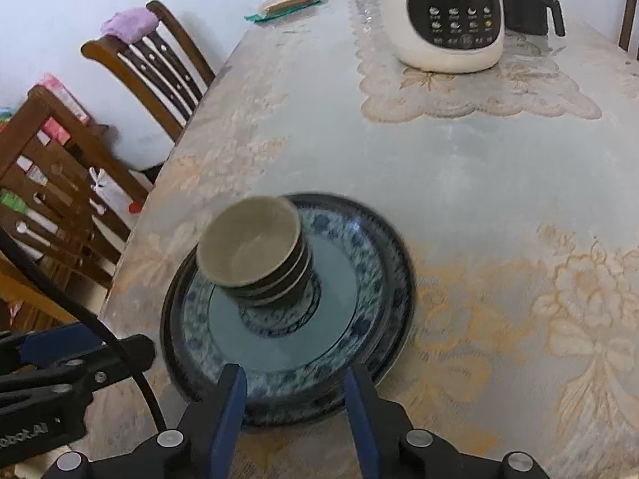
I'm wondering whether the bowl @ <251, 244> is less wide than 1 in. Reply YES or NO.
NO

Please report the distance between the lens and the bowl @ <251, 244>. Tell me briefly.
Roughly 7.8 in.

